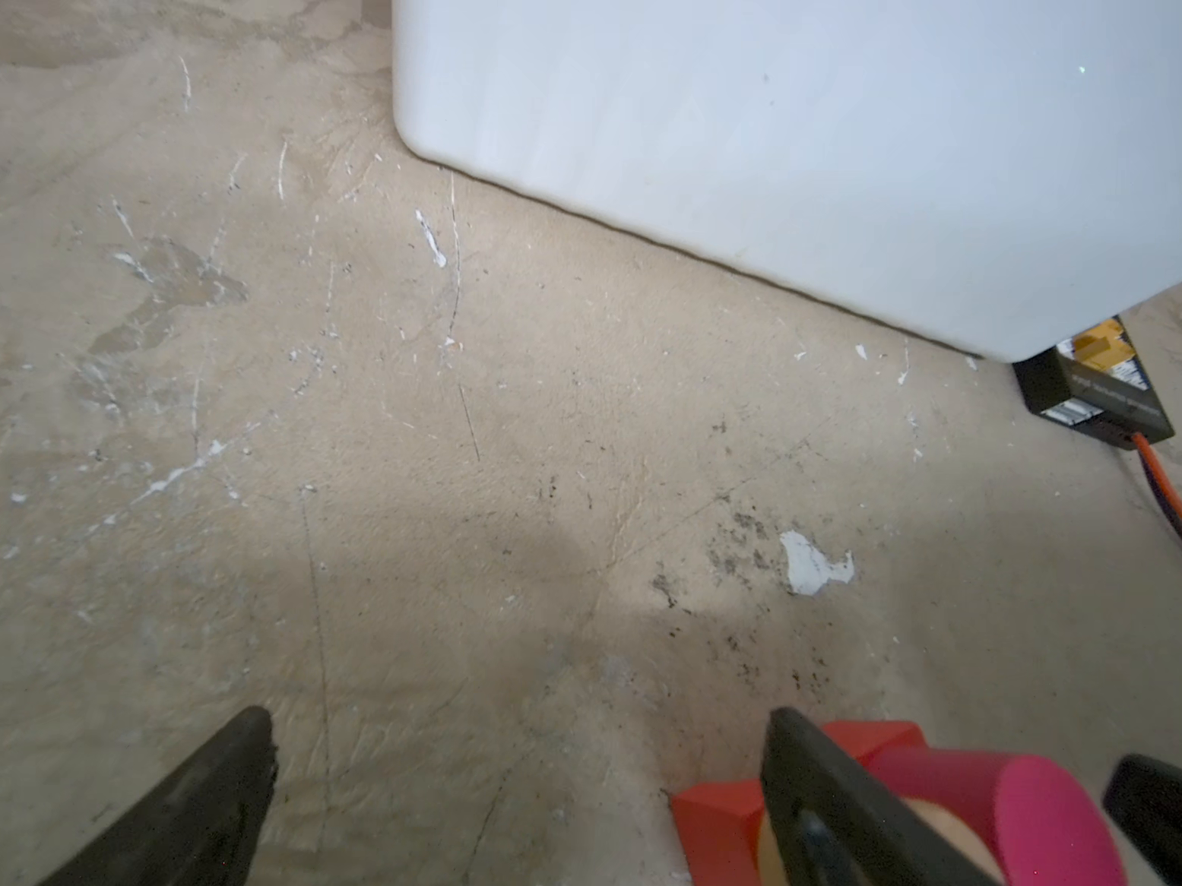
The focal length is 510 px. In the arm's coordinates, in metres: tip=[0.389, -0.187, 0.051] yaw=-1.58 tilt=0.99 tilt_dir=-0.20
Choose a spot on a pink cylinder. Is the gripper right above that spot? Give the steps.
Pink cylinder: at (1021, 802)
Where the gripper would land: (471, 746)
Offset right in the image ≈ 0.092 m
Offset up in the image ≈ -0.009 m
Image right, in the arm's axes = (cos(yaw), sin(yaw)) = (cos(-1.58), sin(-1.58)) = (-0.009, -1.000)
Image up, in the arm's axes = (-sin(yaw), cos(yaw)) = (1.000, -0.009)
Move = offset right · image right + offset up · image up = 0.092 · (-0.009, -1.000) + (-0.009) · (1.000, -0.009) = (-0.010, -0.092) m
Goal = tip + move = (0.389, -0.187) + (-0.010, -0.092) = (0.379, -0.279) m
Distance to move = √((-0.010)² + (-0.092)²) = 0.093 m
Lined up (within 0.02 m)? 0.093 ≥ 0.02, so no
